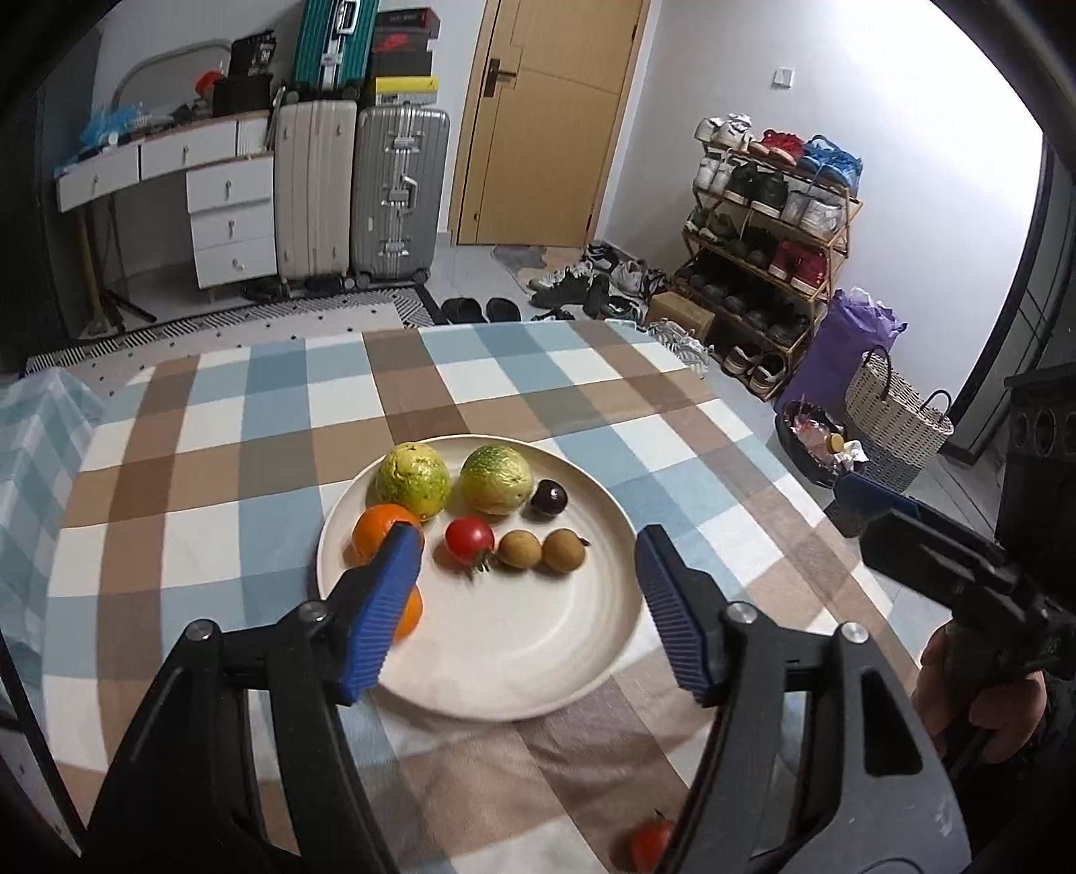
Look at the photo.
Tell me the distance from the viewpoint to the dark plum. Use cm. 29.9 centimeters
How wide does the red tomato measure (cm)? 3.3 centimeters
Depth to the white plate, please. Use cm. 21.8 centimeters
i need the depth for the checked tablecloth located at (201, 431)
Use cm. 30.2 centimeters
